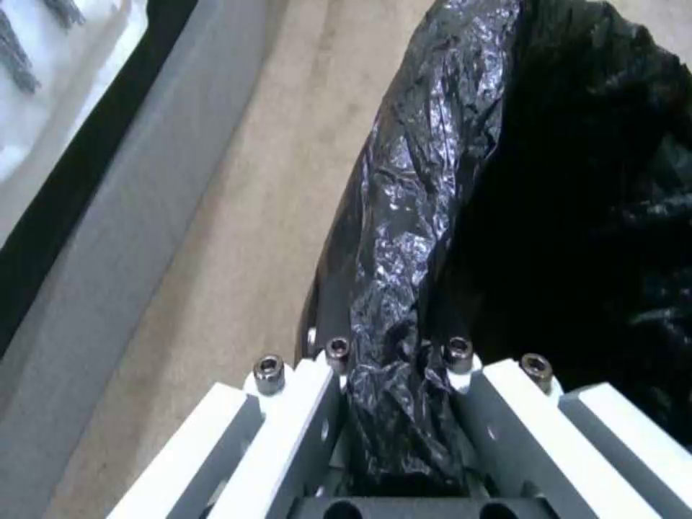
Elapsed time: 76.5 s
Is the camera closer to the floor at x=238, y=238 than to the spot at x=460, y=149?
no
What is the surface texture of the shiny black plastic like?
Wrinkled and crinkly
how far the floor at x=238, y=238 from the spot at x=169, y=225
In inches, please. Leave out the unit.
4.4
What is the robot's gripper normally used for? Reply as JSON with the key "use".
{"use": "grasping and holding objects"}
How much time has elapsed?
76.5 s
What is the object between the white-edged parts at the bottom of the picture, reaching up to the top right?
It is a black plastic bag.
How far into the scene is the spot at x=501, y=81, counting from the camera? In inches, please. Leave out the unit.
4.8
